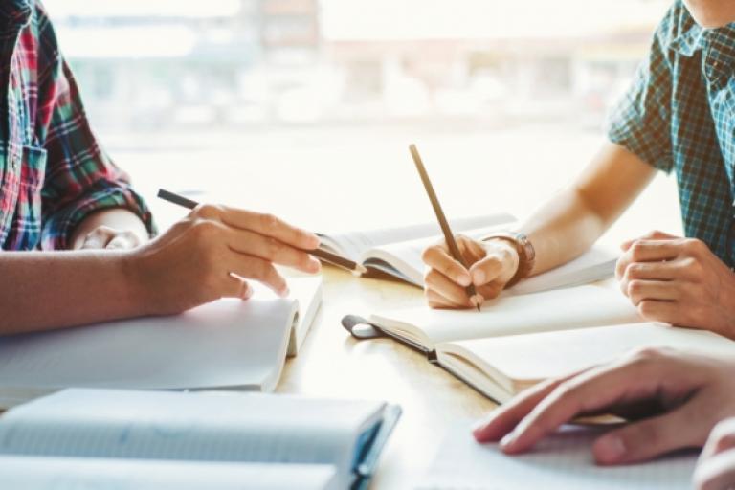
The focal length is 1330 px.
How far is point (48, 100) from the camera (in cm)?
149.6
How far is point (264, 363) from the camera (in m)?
1.017
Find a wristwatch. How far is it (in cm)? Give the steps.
Location: (522, 253)
Edge pixels: (506, 232), (528, 275)
Apparent size = sqrt((528 - 506)**2 + (275 - 232)**2) = 48 px
Real size ~ 4.7 cm
Depth = focal length * real size / apparent size = 1330 * 4.7 / 48 = 130.2 cm
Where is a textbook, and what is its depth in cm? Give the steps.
Location: (421, 236)
Edge pixels: (323, 242), (613, 268)
Apparent size = sqrt((613 - 323)**2 + (268 - 242)**2) = 291 px
Real size ~ 29.3 cm
Depth = focal length * real size / apparent size = 1330 * 29.3 / 291 = 133.9 cm
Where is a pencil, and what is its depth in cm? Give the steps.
Location: (315, 252)
Edge pixels: (158, 190), (367, 271)
Apparent size = sqrt((367 - 158)**2 + (271 - 190)**2) = 224 px
Real size ~ 19.7 cm
Depth = focal length * real size / apparent size = 1330 * 19.7 / 224 = 117.0 cm
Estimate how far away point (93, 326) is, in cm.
110.7
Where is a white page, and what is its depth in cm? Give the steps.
Location: (520, 315)
Edge pixels: (372, 321), (631, 305)
Apparent size = sqrt((631 - 372)**2 + (321 - 305)**2) = 259 px
Real size ~ 21.9 cm
Depth = focal length * real size / apparent size = 1330 * 21.9 / 259 = 112.5 cm
